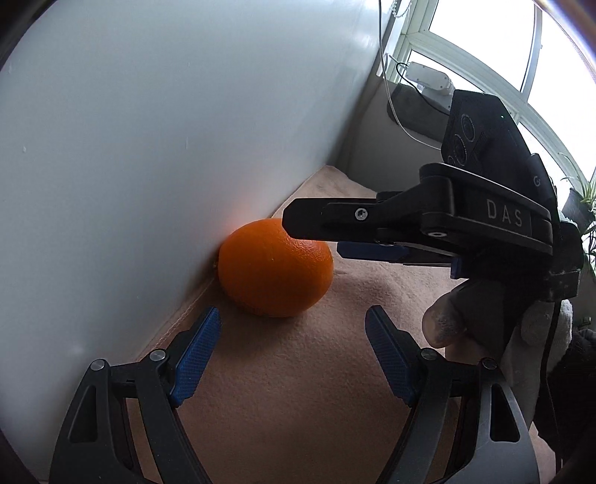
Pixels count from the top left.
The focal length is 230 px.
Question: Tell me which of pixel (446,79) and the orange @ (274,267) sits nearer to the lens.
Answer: orange @ (274,267)

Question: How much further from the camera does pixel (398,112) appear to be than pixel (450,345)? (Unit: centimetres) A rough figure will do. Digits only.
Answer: 26

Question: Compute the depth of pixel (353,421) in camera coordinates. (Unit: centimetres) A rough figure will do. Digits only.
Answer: 11

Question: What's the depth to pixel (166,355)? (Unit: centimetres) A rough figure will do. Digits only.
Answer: 7

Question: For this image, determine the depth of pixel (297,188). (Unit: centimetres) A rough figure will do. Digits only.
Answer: 27

